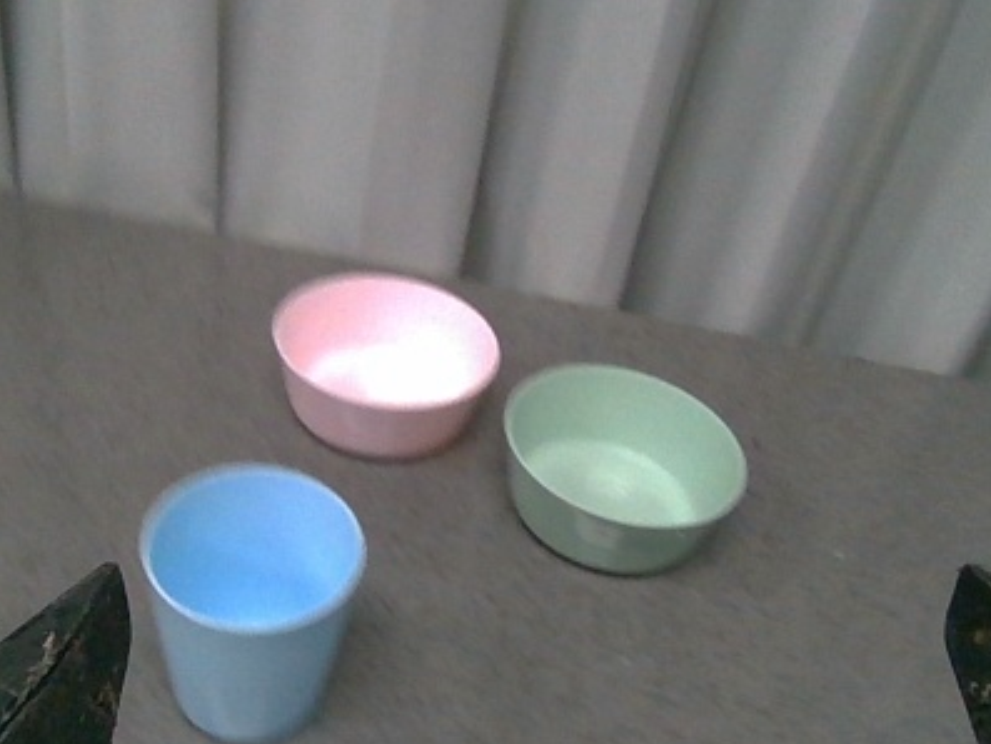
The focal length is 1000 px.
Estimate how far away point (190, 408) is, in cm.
53.2
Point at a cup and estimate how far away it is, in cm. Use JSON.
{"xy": [250, 550], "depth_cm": 39.7}
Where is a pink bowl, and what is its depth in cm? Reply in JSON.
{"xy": [390, 358], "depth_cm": 58.8}
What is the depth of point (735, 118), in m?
0.64
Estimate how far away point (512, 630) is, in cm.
44.0
